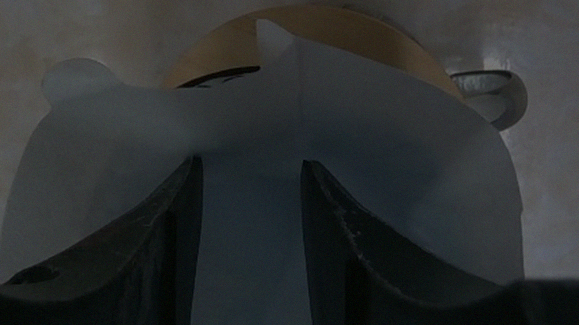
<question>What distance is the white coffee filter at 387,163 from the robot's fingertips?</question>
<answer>38 mm.</answer>
